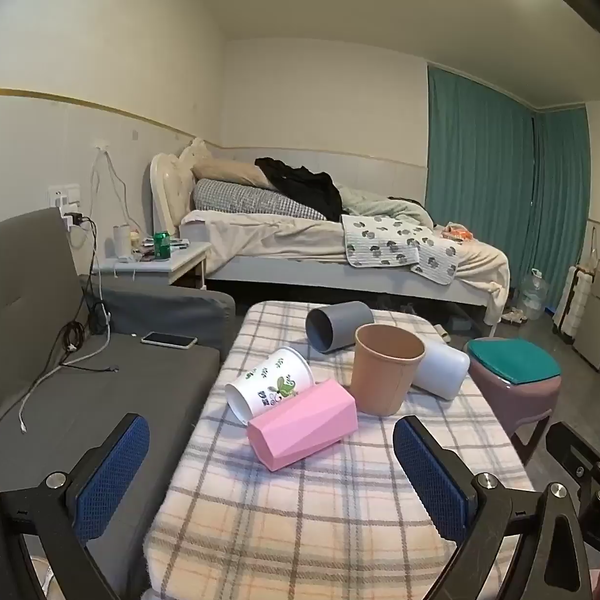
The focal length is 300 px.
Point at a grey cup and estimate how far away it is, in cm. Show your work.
Position in the image: (330, 327)
Edges: (306, 333), (373, 318)
Size in the image = √((373 − 306)² + (333 − 318)²) = 69 px
Physical size ≈ 11.5 cm
Distance from the camera = focal length × physical size / size in the image = 300 × 11.5 / 69 = 50.0 cm
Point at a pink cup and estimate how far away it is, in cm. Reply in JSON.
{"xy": [306, 424], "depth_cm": 26.0}
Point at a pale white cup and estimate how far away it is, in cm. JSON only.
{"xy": [276, 380], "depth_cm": 31.3}
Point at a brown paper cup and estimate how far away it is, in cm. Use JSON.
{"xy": [374, 386], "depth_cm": 32.5}
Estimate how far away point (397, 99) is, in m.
2.156
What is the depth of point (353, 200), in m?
1.886
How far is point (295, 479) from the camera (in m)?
0.259
